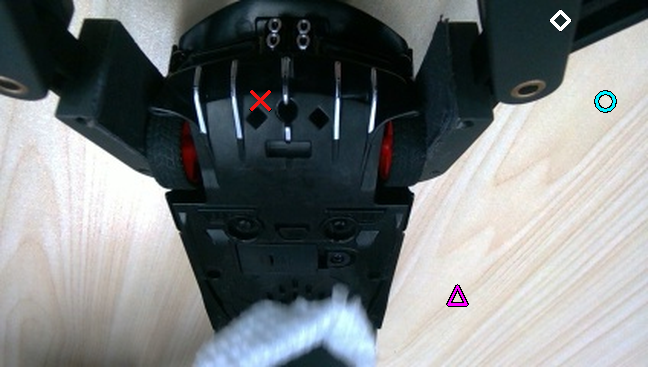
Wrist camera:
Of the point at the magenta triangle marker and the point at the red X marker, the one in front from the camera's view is the point at the red X marker.
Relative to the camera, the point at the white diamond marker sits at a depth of 4.5 cm.
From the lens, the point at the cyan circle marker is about 12.4 cm away.
